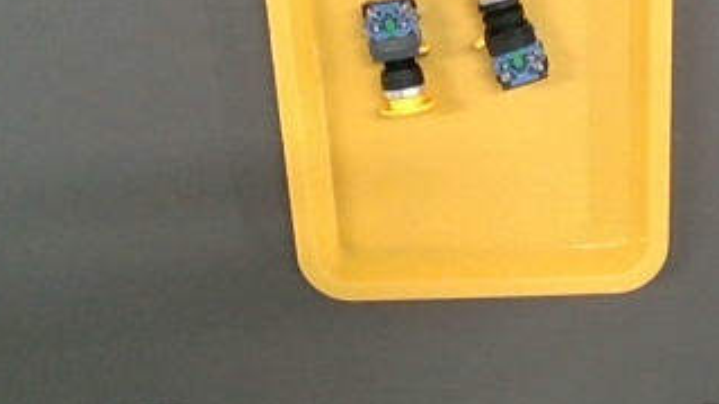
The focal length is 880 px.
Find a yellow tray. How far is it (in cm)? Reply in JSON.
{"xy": [526, 192], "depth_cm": 63.8}
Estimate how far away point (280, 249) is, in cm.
65.9
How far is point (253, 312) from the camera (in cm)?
67.5
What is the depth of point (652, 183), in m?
0.608
